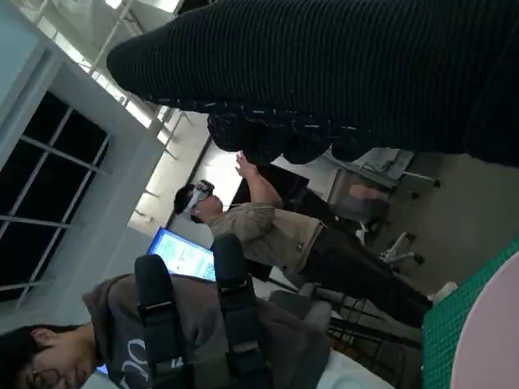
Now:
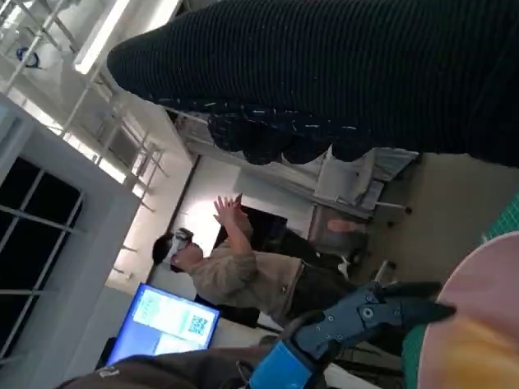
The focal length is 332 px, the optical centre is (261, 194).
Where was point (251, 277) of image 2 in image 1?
[268, 234]
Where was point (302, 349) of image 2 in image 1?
moved
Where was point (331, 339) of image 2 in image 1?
moved
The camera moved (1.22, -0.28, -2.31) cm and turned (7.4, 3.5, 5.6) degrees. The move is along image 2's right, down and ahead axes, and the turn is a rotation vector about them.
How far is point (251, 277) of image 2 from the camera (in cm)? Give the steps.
Same point in image 1: (268, 234)
Lens distortion: small
Without the rotation = (268, 234) rotated by (-7.4, -3.5, -5.6) degrees = (254, 278)
Disparity in x = 254 - 251 = 3 px, too small to triangulate
Depth by eye: about 129.4 cm
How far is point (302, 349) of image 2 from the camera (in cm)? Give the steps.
Same point in image 1: it moved, so can't triangulate
Depth by eye: about 27.5 cm
